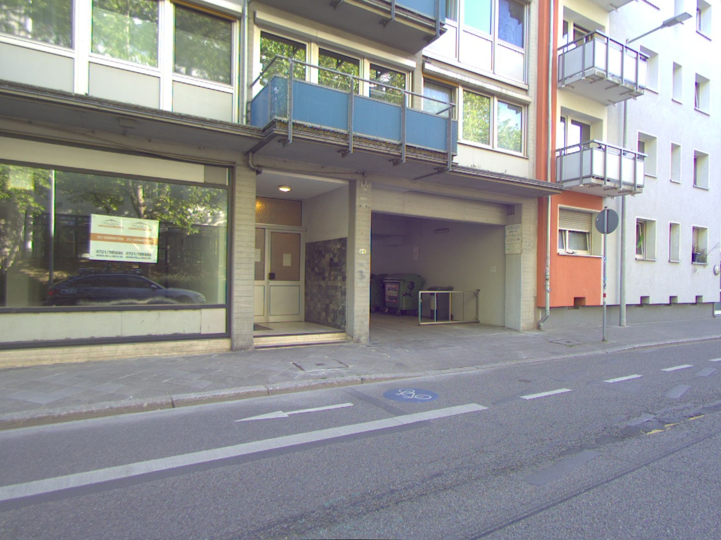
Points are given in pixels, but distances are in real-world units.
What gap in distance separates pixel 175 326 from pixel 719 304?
2180cm

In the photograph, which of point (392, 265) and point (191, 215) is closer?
point (191, 215)

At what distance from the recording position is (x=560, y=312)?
43.1 feet

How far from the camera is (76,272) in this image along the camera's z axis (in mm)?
18624

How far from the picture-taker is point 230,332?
8.09 m

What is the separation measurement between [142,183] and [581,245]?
41.4 ft

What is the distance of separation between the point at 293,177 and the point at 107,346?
15.4 ft

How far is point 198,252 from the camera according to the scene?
10.0m

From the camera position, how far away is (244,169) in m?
8.22

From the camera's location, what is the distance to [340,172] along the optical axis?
30.5 ft

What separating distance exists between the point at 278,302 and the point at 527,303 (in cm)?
678

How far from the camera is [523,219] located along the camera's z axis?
482 inches

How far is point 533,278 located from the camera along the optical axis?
12.5 m

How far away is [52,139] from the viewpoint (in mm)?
6713

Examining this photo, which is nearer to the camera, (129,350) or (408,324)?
(129,350)

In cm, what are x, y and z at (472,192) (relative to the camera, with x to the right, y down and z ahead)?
(281, -188, 1125)

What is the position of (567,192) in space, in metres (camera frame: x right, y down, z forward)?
(6.00, -2.17, 12.98)

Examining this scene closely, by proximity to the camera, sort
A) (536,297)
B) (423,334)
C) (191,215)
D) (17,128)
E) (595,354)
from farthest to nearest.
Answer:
(536,297)
(191,215)
(423,334)
(595,354)
(17,128)

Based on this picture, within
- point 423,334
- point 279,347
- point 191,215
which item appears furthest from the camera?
point 191,215

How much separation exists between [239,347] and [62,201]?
8.98 metres

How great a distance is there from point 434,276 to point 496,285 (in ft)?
8.92

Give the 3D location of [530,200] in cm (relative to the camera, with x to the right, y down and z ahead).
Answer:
(470, -186, 1240)

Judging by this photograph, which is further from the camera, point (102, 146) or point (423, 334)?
point (423, 334)
